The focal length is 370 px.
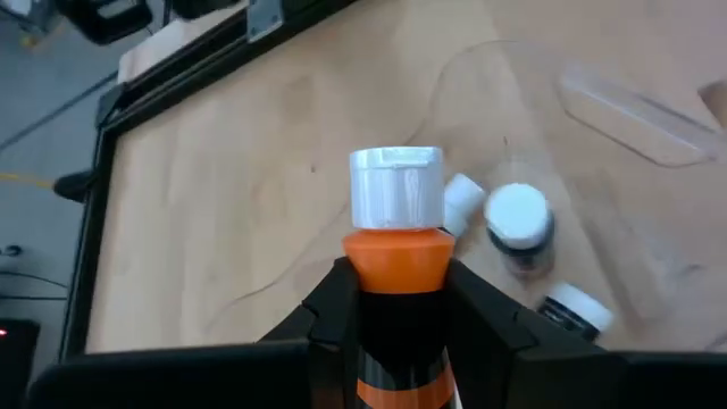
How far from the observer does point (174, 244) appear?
427 millimetres

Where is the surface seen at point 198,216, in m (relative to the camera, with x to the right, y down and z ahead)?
(-0.195, 0.009, 0.424)

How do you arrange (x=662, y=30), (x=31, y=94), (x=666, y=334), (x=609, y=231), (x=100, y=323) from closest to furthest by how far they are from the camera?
1. (x=666, y=334)
2. (x=609, y=231)
3. (x=662, y=30)
4. (x=100, y=323)
5. (x=31, y=94)

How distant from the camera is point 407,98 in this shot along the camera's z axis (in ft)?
1.134

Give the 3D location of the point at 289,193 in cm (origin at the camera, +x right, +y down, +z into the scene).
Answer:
(-7.8, -1.5, 37.3)

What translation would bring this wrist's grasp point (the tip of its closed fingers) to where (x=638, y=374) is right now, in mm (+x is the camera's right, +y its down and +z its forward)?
(16, -3, -74)

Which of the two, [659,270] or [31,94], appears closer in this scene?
[659,270]

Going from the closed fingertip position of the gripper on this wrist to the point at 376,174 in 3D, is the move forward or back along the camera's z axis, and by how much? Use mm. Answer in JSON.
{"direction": "back", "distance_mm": 19}

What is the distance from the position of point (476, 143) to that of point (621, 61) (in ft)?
0.383

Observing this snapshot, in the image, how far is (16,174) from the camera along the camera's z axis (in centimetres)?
289.5

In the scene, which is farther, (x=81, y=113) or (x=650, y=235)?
(x=81, y=113)

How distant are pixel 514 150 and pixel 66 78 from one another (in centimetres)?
400.8

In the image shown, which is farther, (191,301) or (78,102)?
(78,102)

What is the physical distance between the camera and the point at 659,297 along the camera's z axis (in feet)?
0.697

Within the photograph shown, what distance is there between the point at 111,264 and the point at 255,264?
244 mm

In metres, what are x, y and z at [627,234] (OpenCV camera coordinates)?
(0.165, 0.016, 0.230)

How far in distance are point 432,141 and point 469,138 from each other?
0.032m

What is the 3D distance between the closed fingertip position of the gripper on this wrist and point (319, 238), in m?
0.234

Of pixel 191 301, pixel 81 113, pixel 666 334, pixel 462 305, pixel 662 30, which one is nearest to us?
pixel 462 305

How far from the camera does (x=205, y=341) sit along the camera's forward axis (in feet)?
1.175

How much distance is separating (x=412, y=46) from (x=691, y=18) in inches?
8.36

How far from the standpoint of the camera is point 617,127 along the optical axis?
9.99 inches

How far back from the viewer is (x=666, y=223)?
22.3 cm

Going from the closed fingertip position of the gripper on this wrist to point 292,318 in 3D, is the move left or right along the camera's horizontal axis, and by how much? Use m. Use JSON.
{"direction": "left", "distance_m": 0.024}

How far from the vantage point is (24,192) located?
106.41 inches

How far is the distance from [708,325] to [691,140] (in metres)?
0.114

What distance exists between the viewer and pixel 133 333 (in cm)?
40.9
